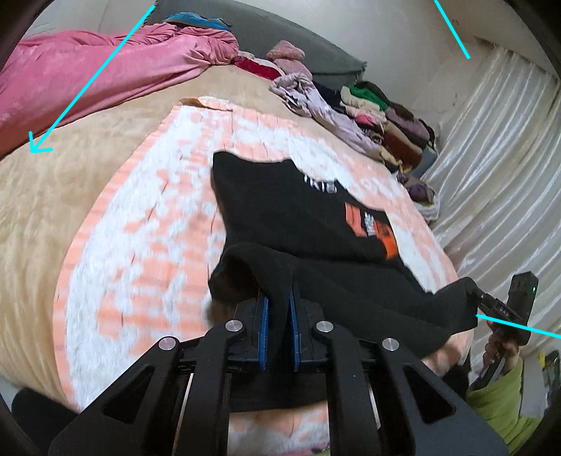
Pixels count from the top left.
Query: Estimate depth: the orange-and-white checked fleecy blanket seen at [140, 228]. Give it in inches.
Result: approximately 7.7 in
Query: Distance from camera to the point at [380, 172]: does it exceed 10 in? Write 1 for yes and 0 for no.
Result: 1
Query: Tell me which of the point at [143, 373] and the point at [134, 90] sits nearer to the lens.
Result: the point at [143, 373]
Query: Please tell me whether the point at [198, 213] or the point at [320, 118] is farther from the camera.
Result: the point at [320, 118]
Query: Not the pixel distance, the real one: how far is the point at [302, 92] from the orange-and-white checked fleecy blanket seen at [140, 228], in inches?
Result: approximately 42.6 in
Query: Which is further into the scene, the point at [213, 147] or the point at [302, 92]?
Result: the point at [302, 92]
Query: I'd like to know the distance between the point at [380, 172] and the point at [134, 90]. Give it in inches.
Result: approximately 37.9 in
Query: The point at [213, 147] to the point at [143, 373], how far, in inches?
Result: approximately 14.6 in
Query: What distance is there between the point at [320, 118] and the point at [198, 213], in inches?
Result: approximately 34.2 in
